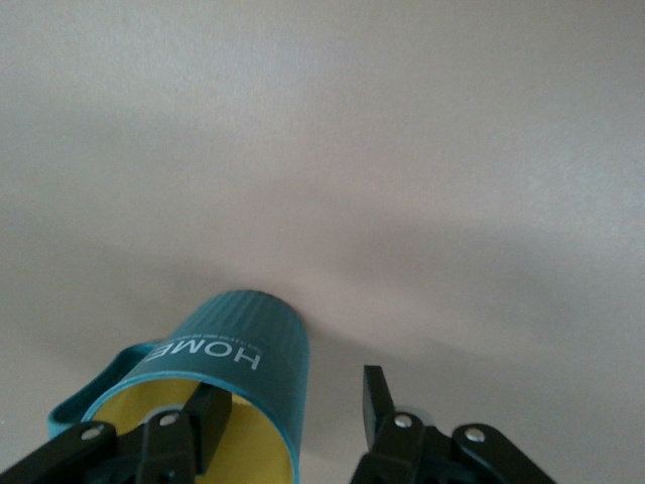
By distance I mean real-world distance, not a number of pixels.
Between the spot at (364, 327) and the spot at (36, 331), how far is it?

approximately 20.5 centimetres

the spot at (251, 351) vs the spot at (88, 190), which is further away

the spot at (88, 190)

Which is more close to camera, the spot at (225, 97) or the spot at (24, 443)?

the spot at (225, 97)

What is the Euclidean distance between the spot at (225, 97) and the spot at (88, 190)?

approximately 9.6 centimetres

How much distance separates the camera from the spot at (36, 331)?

approximately 24.3 centimetres

